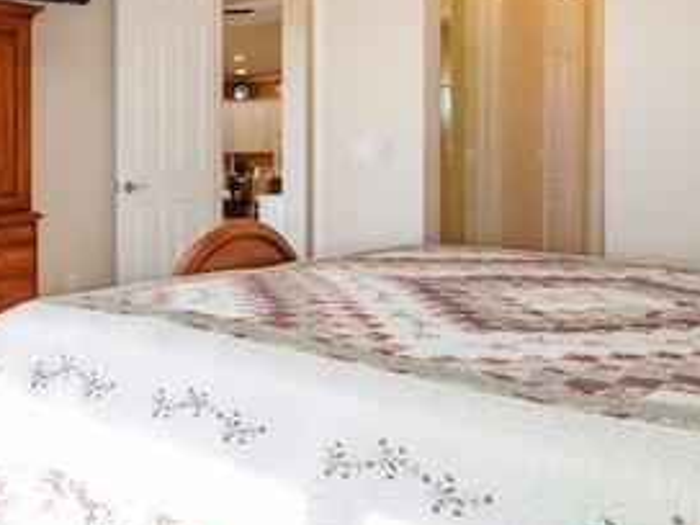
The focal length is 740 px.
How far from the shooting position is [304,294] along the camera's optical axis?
1.65 m

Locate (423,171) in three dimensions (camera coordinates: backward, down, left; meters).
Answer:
(-3.71, -0.47, -0.34)

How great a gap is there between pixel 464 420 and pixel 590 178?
18.5 ft

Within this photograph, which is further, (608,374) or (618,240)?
(618,240)

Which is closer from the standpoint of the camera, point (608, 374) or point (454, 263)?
point (608, 374)

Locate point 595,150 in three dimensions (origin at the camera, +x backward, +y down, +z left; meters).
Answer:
(-6.29, -0.95, -1.94)

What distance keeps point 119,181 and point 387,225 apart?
1493mm

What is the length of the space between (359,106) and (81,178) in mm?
1583

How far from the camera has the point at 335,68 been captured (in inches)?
154

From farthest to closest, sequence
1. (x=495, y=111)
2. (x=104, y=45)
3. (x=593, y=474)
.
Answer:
(x=495, y=111), (x=104, y=45), (x=593, y=474)

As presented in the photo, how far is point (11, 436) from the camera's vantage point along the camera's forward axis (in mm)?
1336

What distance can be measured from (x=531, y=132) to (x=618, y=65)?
2.34 metres

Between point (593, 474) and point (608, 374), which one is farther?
point (608, 374)

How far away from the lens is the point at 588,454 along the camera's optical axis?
88 cm

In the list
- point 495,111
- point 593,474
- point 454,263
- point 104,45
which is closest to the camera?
point 593,474

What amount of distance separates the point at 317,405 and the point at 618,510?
14.7 inches

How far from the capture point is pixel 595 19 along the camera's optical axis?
6090 millimetres

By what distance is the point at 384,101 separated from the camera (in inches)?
149

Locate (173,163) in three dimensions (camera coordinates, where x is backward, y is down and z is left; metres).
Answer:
(-4.23, -0.59, 1.05)

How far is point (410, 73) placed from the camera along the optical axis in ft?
12.1

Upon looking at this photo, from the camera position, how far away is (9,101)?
3.02 m

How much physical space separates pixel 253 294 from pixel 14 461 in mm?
566

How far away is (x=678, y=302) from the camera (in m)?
1.77
